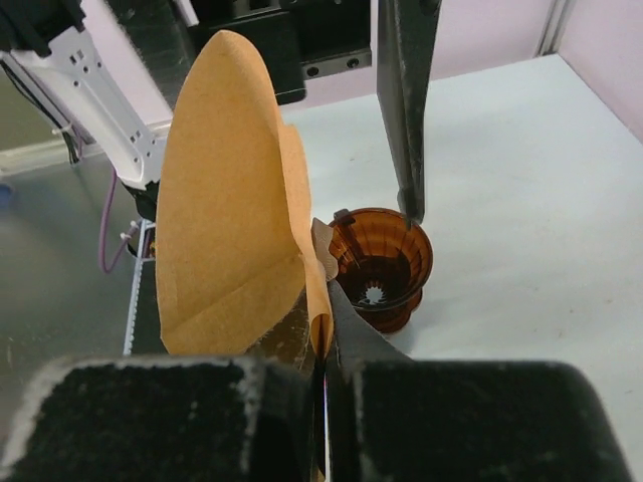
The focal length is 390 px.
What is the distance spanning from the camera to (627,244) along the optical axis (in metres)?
0.538

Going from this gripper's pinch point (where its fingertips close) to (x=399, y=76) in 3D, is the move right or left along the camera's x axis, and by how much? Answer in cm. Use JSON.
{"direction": "right", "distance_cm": 2.8}

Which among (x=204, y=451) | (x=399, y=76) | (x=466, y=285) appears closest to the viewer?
(x=204, y=451)

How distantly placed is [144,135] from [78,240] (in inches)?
12.28

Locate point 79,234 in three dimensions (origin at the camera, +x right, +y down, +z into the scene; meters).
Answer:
(-0.442, -0.016, 0.699)

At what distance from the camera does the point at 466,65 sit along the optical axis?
2.758 feet

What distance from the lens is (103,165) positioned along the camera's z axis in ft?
2.614

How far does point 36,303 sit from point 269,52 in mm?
656

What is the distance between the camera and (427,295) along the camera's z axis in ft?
1.772

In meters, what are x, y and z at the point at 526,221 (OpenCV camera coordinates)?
(0.300, -0.033, 0.582)

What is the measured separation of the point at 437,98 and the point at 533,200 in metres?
0.289

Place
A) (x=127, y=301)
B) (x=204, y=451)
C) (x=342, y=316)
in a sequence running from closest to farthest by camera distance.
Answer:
(x=204, y=451)
(x=342, y=316)
(x=127, y=301)

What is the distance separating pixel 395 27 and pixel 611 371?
0.498m

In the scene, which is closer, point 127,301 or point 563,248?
point 563,248

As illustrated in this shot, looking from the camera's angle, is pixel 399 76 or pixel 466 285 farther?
pixel 466 285

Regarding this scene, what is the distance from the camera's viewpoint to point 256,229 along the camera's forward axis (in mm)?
122

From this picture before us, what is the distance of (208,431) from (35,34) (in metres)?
0.473

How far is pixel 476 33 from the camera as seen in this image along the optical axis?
785 mm

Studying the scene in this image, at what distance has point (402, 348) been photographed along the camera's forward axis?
1.655ft

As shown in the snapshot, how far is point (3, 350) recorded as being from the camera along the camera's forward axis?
0.586 meters

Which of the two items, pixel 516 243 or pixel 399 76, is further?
pixel 516 243

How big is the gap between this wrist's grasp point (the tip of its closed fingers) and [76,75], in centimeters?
41.4

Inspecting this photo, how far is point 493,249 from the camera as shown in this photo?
1.851 ft

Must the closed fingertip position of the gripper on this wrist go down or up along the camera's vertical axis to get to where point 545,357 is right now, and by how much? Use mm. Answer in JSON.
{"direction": "down", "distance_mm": 123}

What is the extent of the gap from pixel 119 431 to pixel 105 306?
0.663 metres

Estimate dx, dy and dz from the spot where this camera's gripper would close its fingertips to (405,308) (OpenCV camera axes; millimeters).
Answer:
(79, 47, 236)

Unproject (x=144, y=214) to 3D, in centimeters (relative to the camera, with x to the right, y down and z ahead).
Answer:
(-26.6, -4.2, 57.3)
